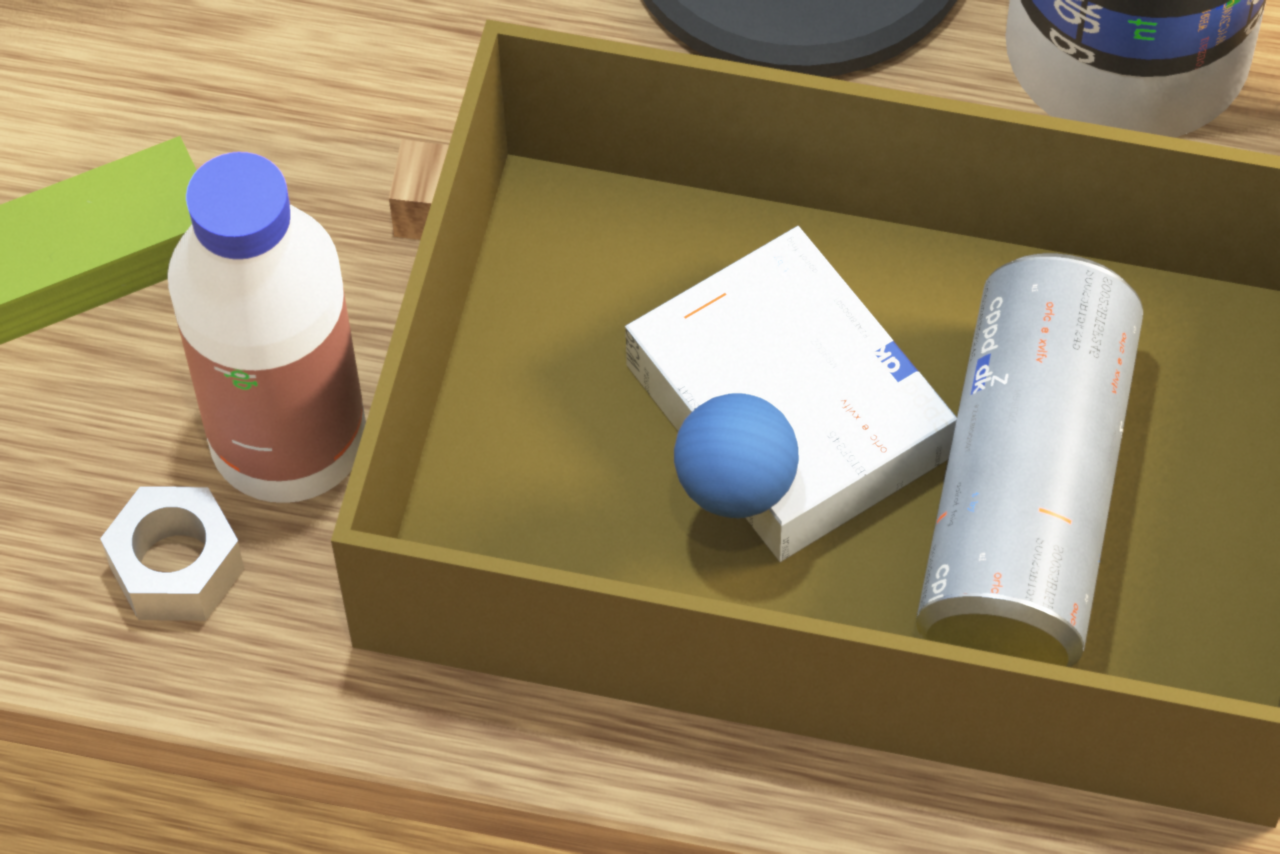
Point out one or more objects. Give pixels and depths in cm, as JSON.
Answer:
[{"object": "box", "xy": [806, 371], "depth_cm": 113.8}, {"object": "nut", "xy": [157, 524], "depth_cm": 113.5}]

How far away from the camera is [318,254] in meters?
1.065

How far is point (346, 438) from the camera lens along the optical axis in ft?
3.732

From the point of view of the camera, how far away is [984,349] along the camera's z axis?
1.122 meters

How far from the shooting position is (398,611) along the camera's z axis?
3.584 ft

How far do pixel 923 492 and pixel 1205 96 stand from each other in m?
0.179

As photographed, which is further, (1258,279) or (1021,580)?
(1258,279)

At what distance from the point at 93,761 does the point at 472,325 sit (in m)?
0.727

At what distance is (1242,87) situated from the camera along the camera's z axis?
1227 mm

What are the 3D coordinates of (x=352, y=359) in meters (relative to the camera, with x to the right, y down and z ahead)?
(-0.093, -0.022, 1.117)

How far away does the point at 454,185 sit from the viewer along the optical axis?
112.6 cm

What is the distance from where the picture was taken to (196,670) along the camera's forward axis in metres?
1.121

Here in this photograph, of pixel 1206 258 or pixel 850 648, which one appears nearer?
pixel 850 648

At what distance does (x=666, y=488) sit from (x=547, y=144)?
0.137 m

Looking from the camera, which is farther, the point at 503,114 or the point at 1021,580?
the point at 503,114

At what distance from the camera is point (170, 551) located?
1.142m

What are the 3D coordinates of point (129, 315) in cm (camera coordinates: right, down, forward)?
(-17.5, -3.8, 118.7)
